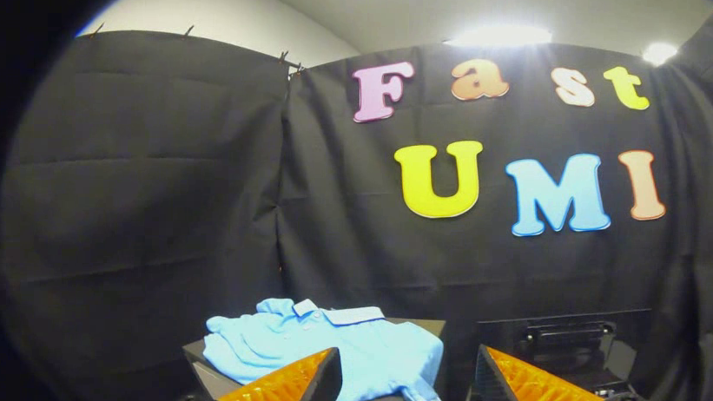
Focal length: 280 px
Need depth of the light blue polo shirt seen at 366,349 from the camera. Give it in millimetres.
Somewhere near 330 millimetres.
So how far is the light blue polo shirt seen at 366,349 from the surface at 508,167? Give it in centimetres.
Estimated: 85.9 centimetres.
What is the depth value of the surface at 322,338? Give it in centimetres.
36.8 centimetres or so.
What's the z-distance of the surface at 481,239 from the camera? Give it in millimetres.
905 millimetres, roughly.
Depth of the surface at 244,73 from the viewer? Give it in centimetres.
Close to 112.8 centimetres.
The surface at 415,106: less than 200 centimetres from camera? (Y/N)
Y
